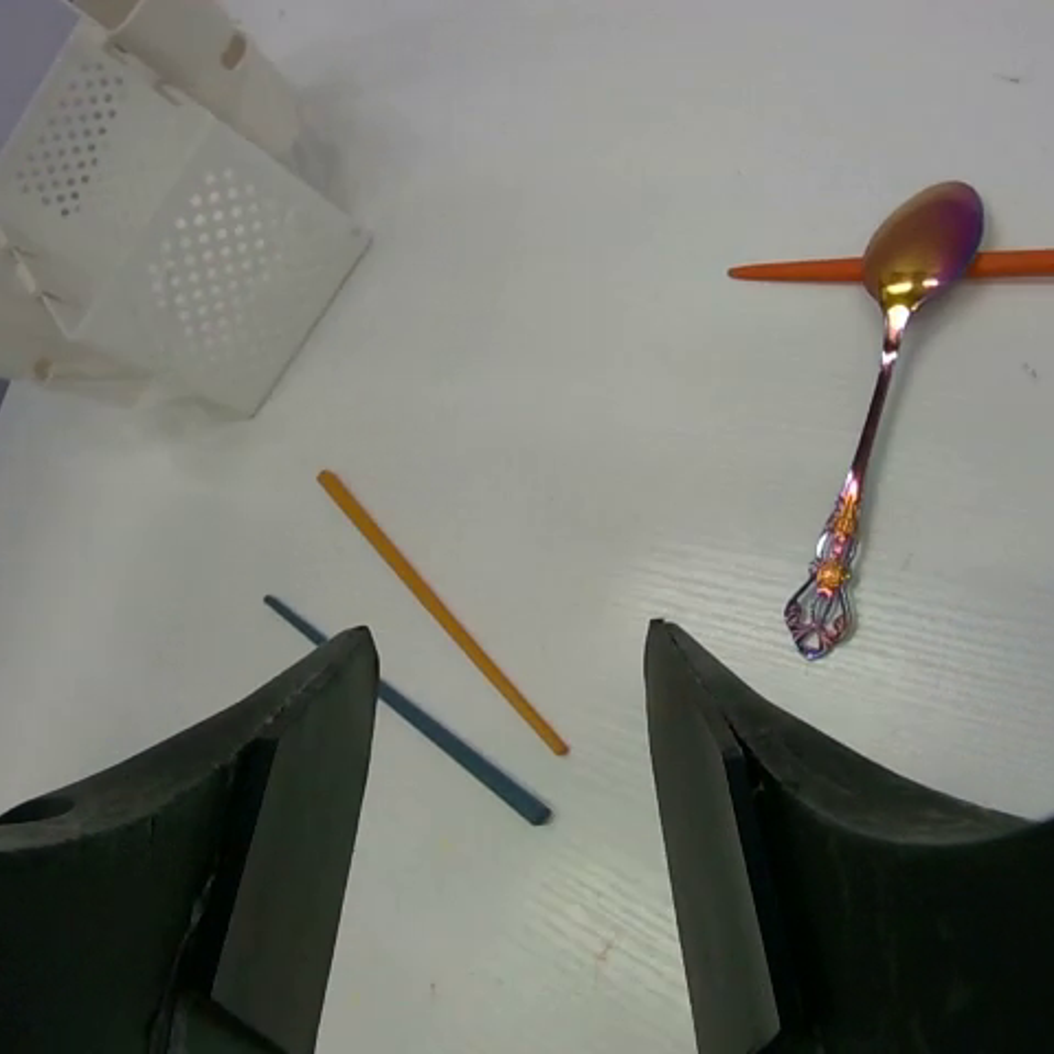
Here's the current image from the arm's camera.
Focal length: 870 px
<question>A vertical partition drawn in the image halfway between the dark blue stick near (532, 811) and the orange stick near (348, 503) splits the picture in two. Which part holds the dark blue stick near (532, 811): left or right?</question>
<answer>Right.</answer>
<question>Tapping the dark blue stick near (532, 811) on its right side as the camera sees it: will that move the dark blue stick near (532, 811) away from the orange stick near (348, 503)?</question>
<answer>No.</answer>
